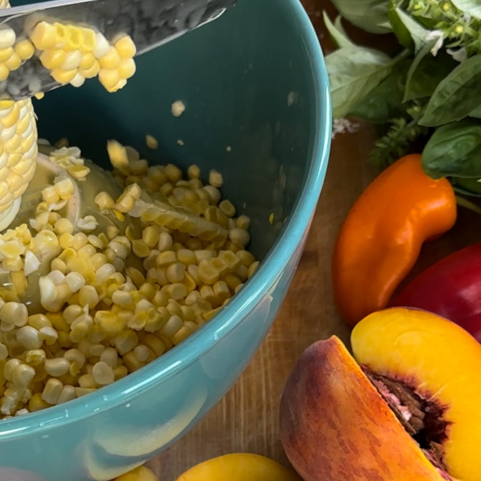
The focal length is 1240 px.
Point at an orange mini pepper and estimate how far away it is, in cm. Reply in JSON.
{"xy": [387, 236], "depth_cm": 54.9}
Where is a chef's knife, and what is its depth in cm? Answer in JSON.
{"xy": [107, 18], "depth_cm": 40.9}
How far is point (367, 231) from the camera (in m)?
0.552
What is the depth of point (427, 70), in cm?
56.4
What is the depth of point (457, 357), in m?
0.482
